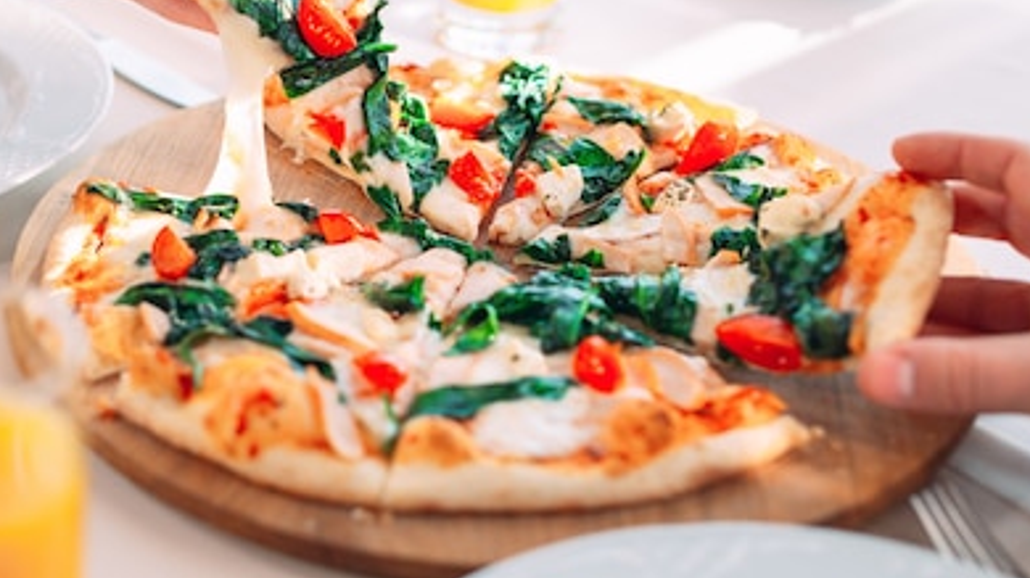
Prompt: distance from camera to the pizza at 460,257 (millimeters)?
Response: Depth: 1060 mm.

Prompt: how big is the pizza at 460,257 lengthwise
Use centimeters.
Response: About 30.6 cm.

